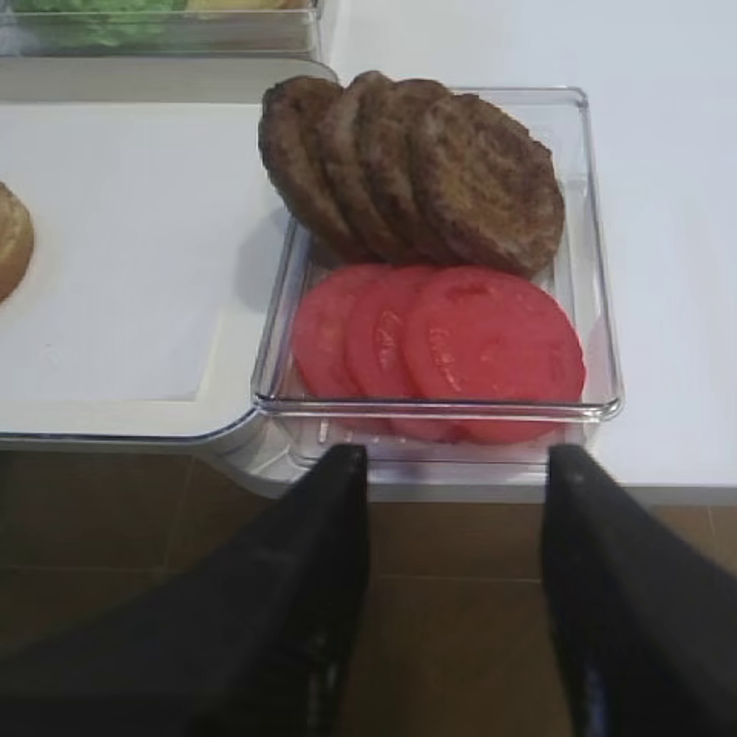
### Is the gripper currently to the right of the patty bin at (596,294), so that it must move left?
No

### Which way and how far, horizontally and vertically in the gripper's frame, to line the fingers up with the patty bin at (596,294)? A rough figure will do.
You'd move 7 centimetres to the right and 4 centimetres down.

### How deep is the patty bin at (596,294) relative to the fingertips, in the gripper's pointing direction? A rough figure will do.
That'd be 24 centimetres.

